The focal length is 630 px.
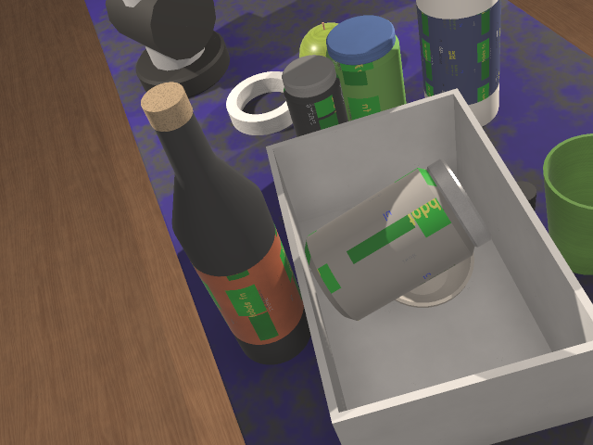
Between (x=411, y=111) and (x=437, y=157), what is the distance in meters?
0.076

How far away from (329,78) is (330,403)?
0.343 meters

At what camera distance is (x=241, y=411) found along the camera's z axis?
58.3 cm

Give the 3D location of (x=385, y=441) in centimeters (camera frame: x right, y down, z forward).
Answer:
(6.7, 16.5, 47.0)

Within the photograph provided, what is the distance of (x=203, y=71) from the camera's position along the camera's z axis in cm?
90.5

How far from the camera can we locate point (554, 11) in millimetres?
2341

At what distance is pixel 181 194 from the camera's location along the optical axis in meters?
0.456

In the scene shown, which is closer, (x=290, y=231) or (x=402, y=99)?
(x=290, y=231)

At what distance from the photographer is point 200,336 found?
69.18 inches

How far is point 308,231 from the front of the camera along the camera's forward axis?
27.67 inches

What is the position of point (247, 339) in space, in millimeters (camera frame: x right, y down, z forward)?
(-45, 108, 576)

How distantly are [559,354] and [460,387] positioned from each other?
0.233ft

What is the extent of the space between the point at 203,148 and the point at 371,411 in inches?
8.47

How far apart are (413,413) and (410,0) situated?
70.8 centimetres

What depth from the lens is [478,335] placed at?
1.890ft

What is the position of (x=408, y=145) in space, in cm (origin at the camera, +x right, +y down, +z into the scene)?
(11.8, -8.1, 65.9)

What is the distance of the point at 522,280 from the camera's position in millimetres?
576

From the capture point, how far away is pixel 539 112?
745 mm
